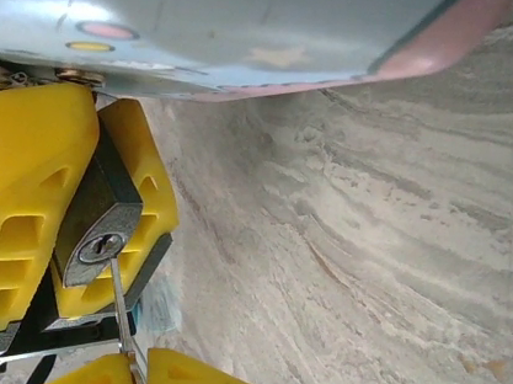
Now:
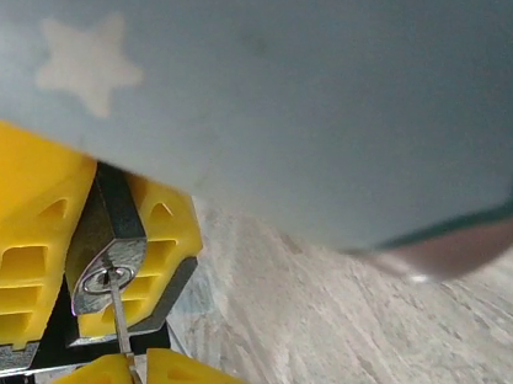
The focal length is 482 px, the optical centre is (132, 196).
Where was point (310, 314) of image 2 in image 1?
[246, 322]
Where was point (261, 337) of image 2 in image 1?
[210, 350]
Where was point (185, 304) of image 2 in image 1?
[147, 321]
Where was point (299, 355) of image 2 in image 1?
[240, 364]
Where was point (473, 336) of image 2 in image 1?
[369, 332]
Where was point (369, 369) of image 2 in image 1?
[295, 373]
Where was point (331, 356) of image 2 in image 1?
[265, 362]
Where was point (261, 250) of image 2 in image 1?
[203, 263]
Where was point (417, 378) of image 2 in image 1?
[332, 377]
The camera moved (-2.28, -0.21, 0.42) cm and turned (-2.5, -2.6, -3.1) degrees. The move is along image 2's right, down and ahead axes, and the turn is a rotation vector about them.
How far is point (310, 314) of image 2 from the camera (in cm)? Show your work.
Same point in image 1: (246, 322)
Lens distortion: small
With the camera's turn undone = (246, 322) rotated by (2.5, 2.6, 3.1) degrees = (262, 308)
Parallax in x = 262 - 310 = -48 px
Pixels from centre = 262 - 132 = 130 px
Depth = (focal length × move right - pixels from centre × move ahead) / parallax = (482 × (-2.28) - 130 × 0.42) / (-48) = (-1098.96 - 54.6) / (-48) = -1153.56 / (-48) = 24.0 cm
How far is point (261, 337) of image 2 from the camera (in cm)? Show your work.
Same point in image 1: (210, 350)
Lens distortion: small
With the camera's turn undone = (210, 350) rotated by (2.5, 2.6, 3.1) degrees = (224, 333)
Parallax in x = 224 - 261 = -37 px
Pixels from centre = 224 - 132 = 92 px
Depth = (focal length × move right - pixels from centre × move ahead) / parallax = (482 × (-2.28) - 92 × 0.42) / (-37) = (-1098.96 - 38.64) / (-37) = -1137.6 / (-37) = 30.7 cm
